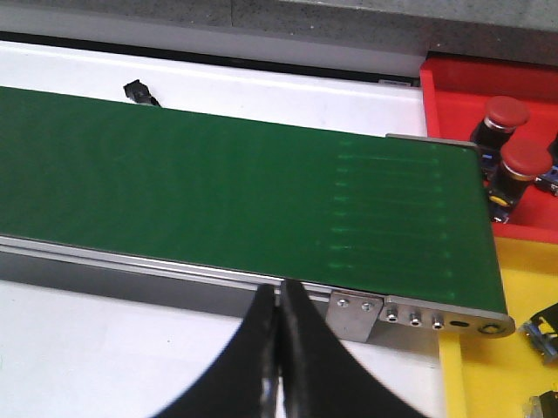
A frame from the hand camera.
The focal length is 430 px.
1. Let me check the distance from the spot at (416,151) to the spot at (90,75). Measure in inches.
Close to 15.7 in.
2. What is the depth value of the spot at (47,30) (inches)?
Close to 21.6 in.
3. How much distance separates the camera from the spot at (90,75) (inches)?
Somewhere near 20.7 in.
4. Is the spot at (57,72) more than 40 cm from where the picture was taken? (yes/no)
Yes.
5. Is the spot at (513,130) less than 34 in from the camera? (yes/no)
Yes.
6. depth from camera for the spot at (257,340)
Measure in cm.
Roughly 8.3 cm from the viewpoint.
